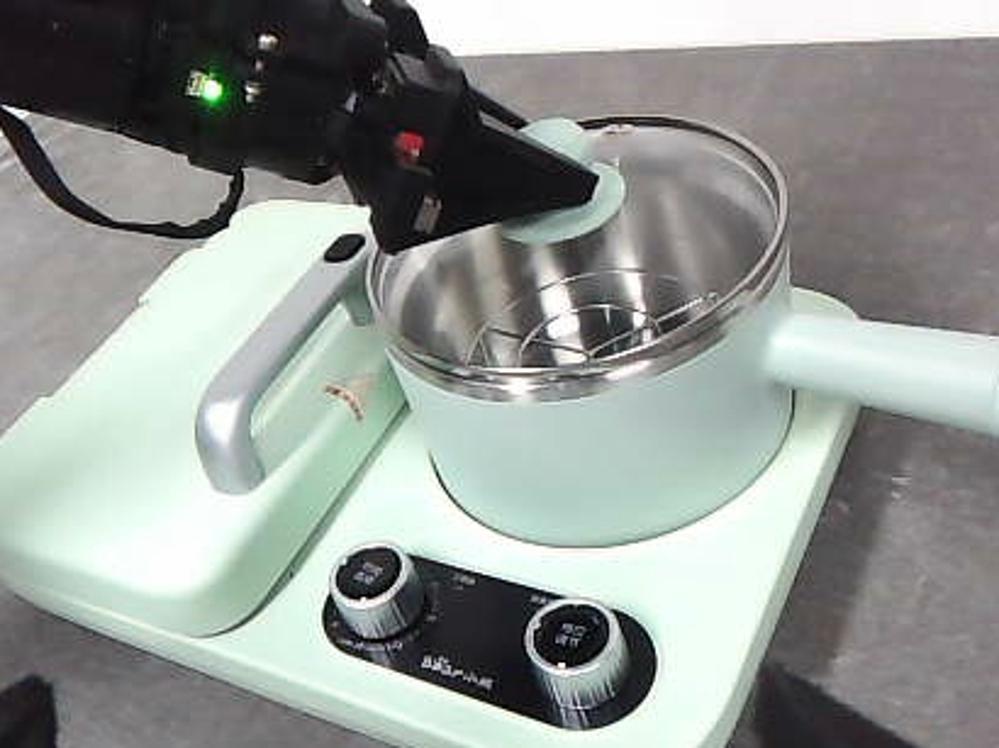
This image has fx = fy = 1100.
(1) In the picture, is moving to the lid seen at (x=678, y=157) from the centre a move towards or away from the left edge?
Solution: away from
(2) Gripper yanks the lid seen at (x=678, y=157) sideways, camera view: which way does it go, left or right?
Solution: left
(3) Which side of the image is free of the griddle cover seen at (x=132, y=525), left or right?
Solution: right
